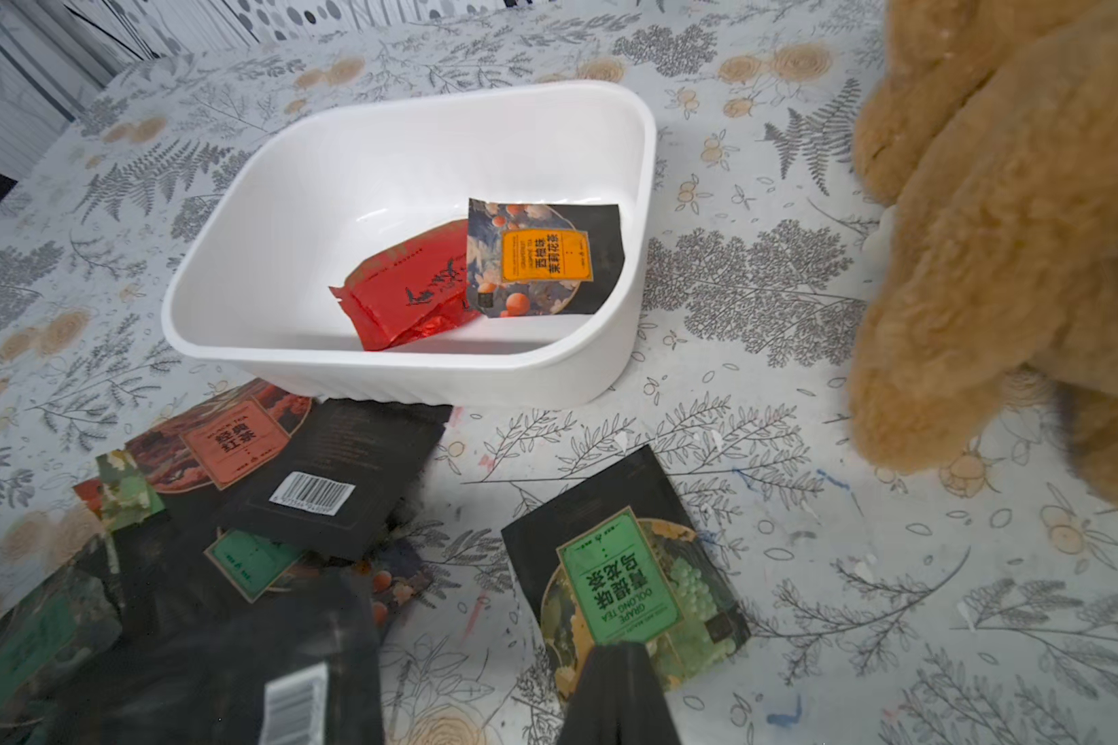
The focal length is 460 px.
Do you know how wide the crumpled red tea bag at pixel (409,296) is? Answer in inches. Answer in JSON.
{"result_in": 2.6}
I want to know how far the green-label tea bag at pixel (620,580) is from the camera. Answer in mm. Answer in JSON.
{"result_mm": 193}
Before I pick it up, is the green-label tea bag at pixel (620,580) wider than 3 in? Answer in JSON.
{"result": false}
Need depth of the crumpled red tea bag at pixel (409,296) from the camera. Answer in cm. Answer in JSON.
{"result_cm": 24.7}
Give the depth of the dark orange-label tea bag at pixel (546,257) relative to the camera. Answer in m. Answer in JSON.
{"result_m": 0.257}
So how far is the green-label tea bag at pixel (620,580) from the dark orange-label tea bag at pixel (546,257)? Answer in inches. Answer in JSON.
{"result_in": 6.5}
